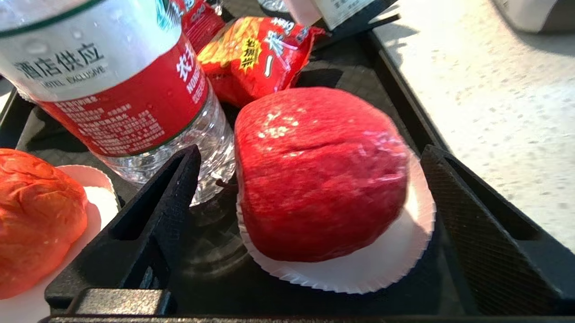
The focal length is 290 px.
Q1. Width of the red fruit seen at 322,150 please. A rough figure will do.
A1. 0.07 meters

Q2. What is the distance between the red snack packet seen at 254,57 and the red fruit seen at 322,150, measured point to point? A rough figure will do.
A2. 0.11 meters

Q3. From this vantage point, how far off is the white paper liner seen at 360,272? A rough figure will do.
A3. 0.14 meters

